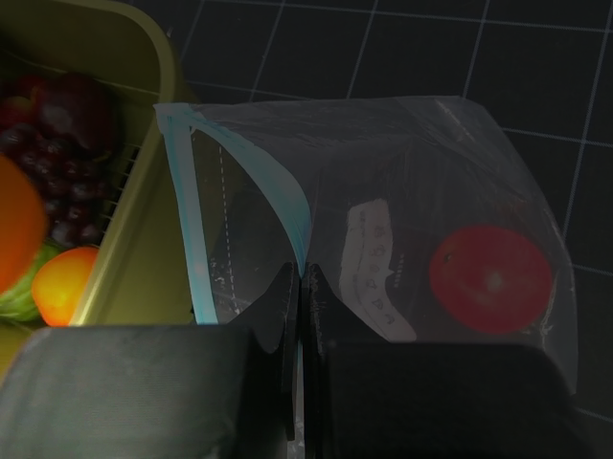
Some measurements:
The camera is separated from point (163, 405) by 3.0cm.
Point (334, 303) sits 10.0cm from the camera.
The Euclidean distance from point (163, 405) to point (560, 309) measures 34.9cm.
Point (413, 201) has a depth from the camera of 34.2cm.
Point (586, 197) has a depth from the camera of 31.0cm.
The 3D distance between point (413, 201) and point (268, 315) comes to 27.7cm.
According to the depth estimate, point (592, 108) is 32.2cm from the camera.
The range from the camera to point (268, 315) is 9.0cm.
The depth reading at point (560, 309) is 29.9cm.
